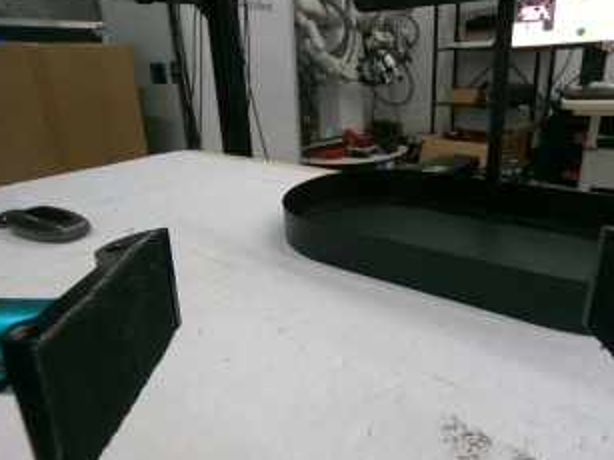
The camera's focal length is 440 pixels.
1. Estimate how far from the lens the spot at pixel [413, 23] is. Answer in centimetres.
348.5
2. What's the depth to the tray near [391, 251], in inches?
10.4
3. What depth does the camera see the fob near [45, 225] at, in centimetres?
38.0
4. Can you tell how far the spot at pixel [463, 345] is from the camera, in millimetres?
207
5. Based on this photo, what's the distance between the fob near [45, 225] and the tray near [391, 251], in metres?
0.297
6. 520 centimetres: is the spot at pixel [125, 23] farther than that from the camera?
no
